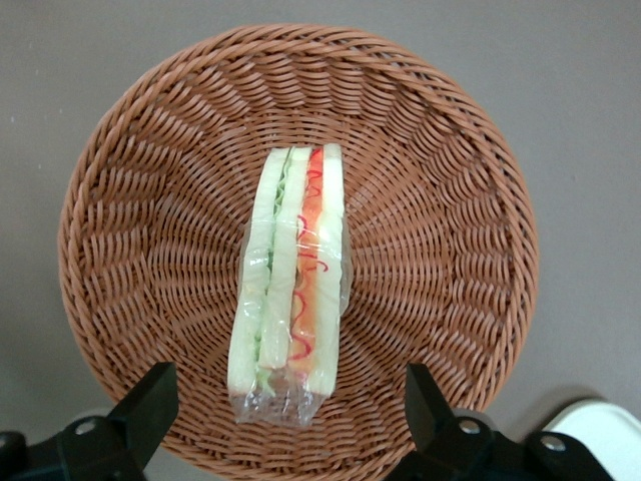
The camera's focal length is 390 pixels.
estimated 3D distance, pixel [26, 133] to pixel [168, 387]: 250 mm
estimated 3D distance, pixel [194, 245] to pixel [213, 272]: 23 mm
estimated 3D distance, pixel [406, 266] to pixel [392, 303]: 29 mm
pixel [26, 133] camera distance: 281 mm
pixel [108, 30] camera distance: 269 mm
